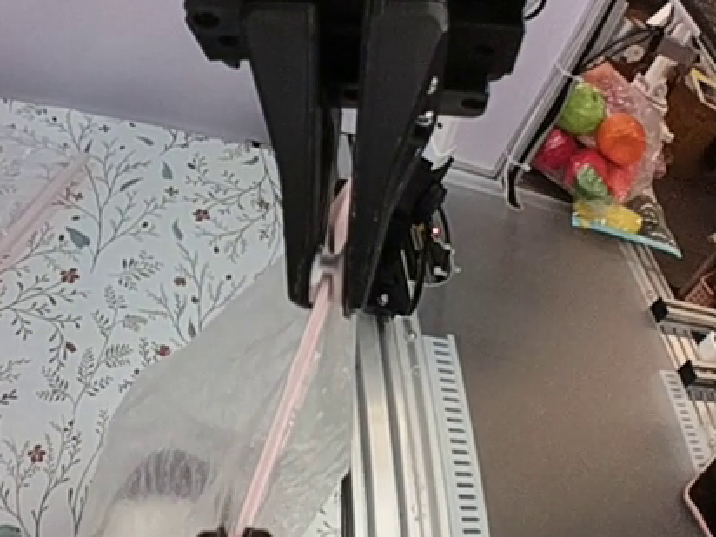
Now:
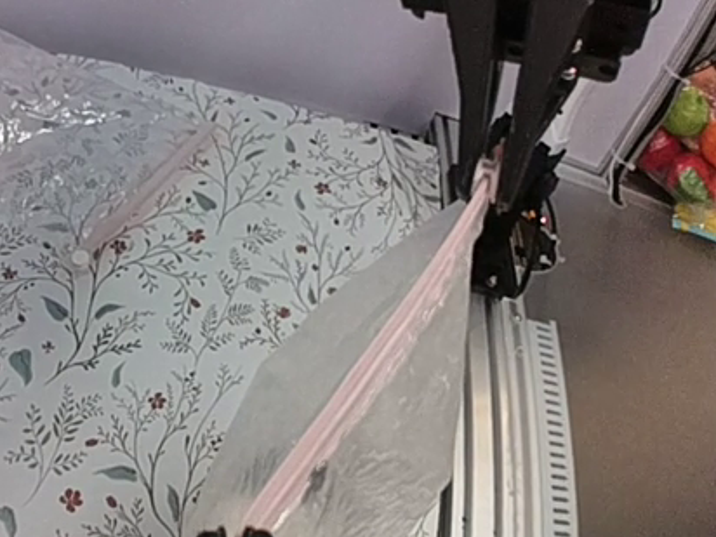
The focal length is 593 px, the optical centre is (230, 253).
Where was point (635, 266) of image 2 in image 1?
[535, 269]
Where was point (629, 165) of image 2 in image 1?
[525, 167]
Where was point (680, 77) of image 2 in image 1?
[572, 75]
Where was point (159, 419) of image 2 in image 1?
[39, 473]
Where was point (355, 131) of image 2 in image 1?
[235, 151]
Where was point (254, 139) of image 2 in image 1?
[130, 168]
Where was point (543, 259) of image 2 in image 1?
[437, 271]
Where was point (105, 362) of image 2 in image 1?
out of view
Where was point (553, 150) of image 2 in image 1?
[436, 164]
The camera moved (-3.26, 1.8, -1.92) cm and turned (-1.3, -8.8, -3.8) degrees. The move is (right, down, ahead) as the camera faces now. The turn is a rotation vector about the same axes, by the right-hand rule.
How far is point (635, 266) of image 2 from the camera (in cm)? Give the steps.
Match in image 1: (535, 269)
Lens distortion: too large to triangulate
Estimated depth: about 64.9 cm
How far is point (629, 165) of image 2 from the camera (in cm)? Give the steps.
Match in image 1: (525, 167)
Lens distortion: too large to triangulate
Estimated depth: about 73.4 cm
